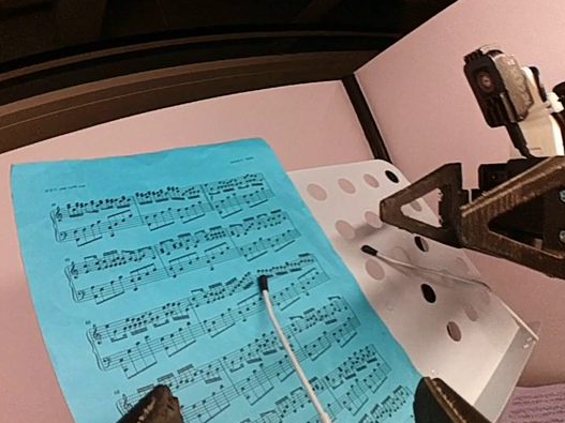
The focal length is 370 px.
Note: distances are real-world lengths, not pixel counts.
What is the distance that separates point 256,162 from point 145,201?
0.352ft

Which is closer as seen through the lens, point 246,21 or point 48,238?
point 48,238

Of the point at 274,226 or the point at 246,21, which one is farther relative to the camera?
the point at 246,21

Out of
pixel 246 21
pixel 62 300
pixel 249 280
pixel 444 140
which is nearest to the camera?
pixel 62 300

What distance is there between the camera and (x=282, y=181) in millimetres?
311

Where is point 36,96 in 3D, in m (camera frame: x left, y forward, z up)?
(1.863, 2.269, 0.860)

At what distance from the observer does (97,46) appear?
2220 millimetres

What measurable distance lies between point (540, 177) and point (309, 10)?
11.098ft

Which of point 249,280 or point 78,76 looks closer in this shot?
point 249,280

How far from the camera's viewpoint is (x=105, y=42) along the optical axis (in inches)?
87.90

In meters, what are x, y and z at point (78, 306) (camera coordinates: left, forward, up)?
(0.110, 0.173, -0.051)

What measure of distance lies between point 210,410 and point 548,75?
762 mm

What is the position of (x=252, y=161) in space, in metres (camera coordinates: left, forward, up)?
(0.026, 0.310, 0.043)

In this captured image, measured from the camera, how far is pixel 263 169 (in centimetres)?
30.9

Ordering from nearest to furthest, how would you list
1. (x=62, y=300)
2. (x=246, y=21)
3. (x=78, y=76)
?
(x=62, y=300) < (x=78, y=76) < (x=246, y=21)

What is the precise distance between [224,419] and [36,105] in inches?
115.15

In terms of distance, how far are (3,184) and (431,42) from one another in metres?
0.910

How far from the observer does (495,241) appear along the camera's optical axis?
0.514ft

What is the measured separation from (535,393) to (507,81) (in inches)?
34.47

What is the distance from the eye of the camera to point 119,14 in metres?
2.137

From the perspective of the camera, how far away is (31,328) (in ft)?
1.552

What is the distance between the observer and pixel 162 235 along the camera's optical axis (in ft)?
0.755

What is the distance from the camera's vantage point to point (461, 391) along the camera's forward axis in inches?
9.84
